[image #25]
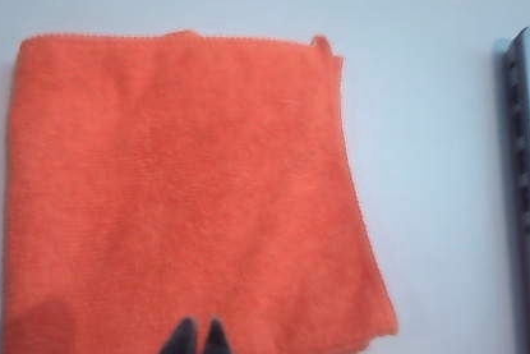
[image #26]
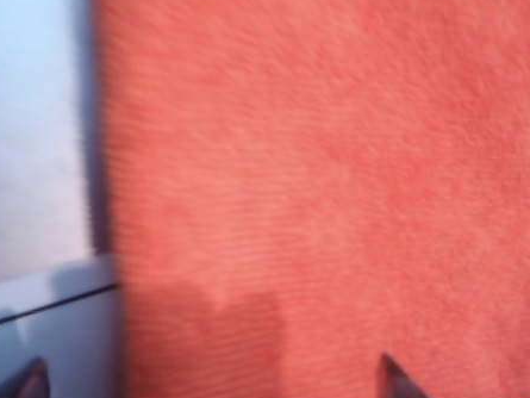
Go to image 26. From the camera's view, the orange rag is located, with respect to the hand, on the right.
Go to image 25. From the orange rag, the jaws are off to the right as seen in the photo.
